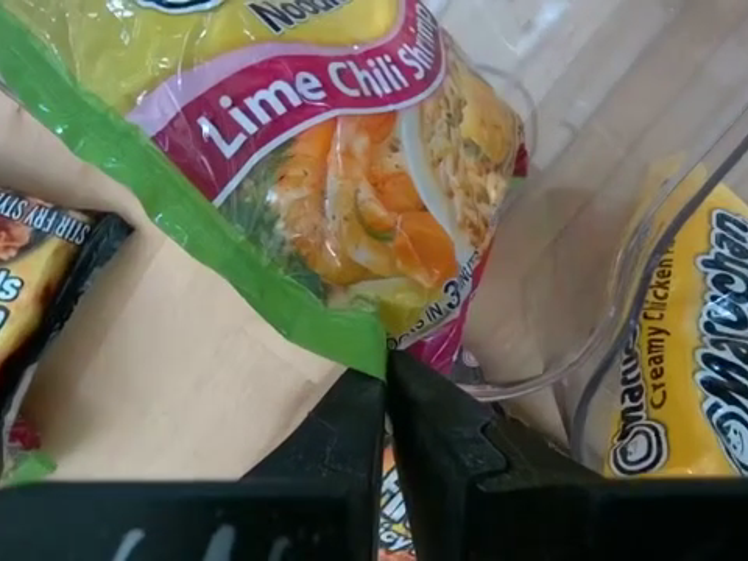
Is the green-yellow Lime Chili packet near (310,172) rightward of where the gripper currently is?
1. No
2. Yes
1

